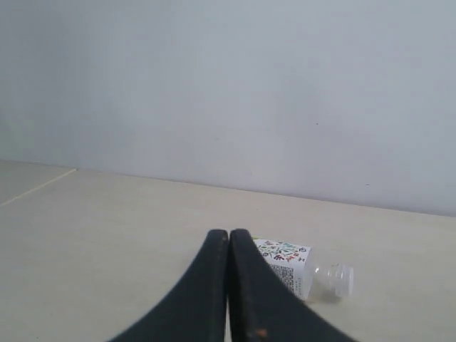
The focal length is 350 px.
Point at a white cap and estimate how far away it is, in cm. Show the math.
Pixel: (344, 272)
Endpoints: (344, 265), (344, 296)
Size in pixels = 296 - 265 = 31 px
Physical size: about 4.0 cm
Depth = focal length * physical size / size in pixels = 350 * 4.0 / 31 = 45.2 cm
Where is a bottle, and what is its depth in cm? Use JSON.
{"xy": [314, 281], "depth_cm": 52.0}
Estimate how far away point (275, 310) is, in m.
0.071
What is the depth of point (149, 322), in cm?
6.6
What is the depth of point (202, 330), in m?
0.063
